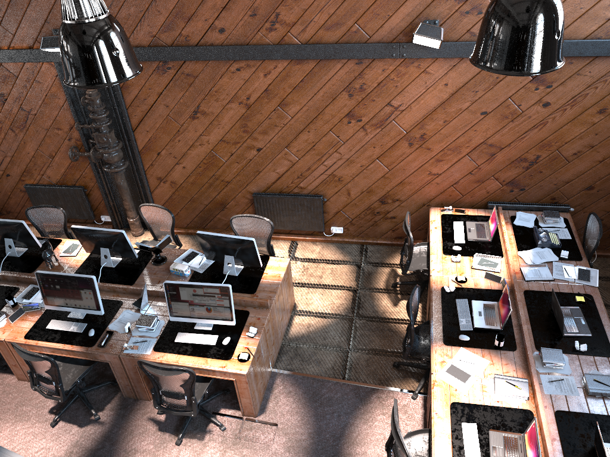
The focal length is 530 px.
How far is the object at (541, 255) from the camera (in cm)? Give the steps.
Edge pixels: (529, 257), (554, 253)
True size ≈ 29.5 cm
Size in the image = sqrt((554 - 529)^2 + (257 - 253)^2) = 25 px
Distance = focal length * true size / size in the image = 530 * 29.5 / 25 = 625.4 cm
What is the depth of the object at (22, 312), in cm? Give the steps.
Edge pixels: (8, 319), (39, 303)
True size ≈ 38.3 cm
Size in the image = sqrt((39 - 8)^2 + (319 - 303)^2) = 35 px
Distance = focal length * true size / size in the image = 530 * 38.3 / 35 = 580.0 cm
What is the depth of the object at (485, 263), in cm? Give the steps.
Edge pixels: (472, 260), (501, 265)
True size ≈ 33.1 cm
Size in the image = sqrt((501 - 472)^2 + (265 - 260)^2) = 29 px
Distance = focal length * true size / size in the image = 530 * 33.1 / 29 = 604.9 cm
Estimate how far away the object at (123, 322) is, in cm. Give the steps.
Edge pixels: (108, 329), (140, 314)
True size ≈ 39.0 cm
Size in the image = sqrt((140 - 108)^2 + (329 - 314)^2) = 35 px
Distance = focal length * true size / size in the image = 530 * 39.0 / 35 = 590.6 cm
